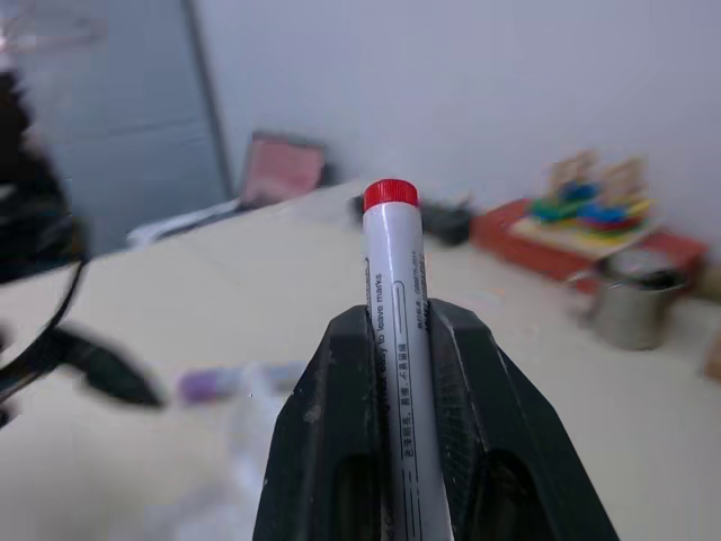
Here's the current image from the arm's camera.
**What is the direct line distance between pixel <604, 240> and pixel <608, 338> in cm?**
13.3 cm.

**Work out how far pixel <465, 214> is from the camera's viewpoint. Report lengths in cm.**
70.0 cm.

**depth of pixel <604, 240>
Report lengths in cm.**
51.8 cm.

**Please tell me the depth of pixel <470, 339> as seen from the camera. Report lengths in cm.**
7.5 cm.

